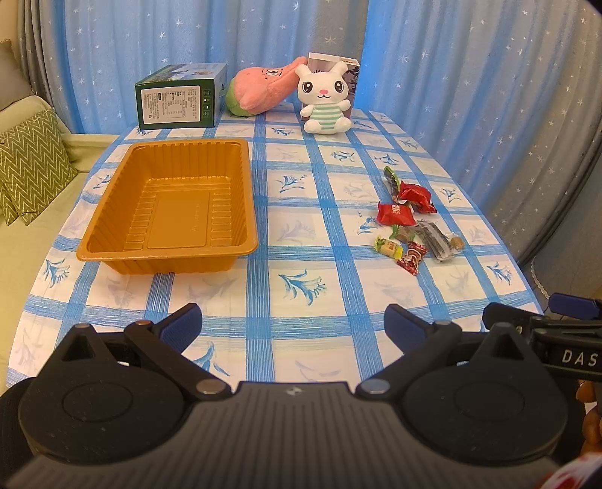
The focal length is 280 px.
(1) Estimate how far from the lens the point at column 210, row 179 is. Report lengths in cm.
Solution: 48cm
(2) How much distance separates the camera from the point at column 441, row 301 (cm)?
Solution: 34cm
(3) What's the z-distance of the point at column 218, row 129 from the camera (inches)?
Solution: 25in
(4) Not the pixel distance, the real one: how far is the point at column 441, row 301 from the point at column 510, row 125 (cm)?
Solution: 96cm
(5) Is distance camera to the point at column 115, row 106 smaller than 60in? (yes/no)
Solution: yes
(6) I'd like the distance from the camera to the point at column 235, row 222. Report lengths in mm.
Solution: 385mm
